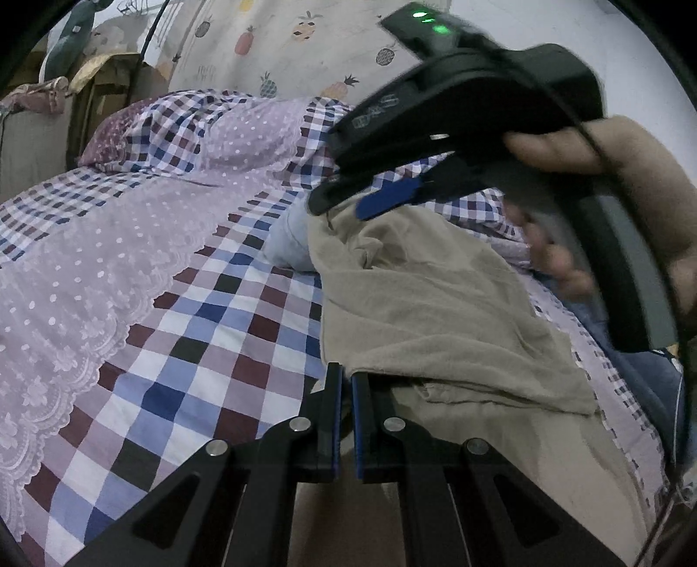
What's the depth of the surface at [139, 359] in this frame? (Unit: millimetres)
Approximately 142 millimetres.
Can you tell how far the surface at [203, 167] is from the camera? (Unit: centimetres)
Approximately 48.2 centimetres.
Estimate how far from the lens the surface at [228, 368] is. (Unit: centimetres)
Approximately 16.5 centimetres.
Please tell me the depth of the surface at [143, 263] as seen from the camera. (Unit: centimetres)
Approximately 22.1 centimetres.
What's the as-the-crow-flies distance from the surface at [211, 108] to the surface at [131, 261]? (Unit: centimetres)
Approximately 53.7 centimetres.
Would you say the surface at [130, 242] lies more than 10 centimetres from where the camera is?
Yes.
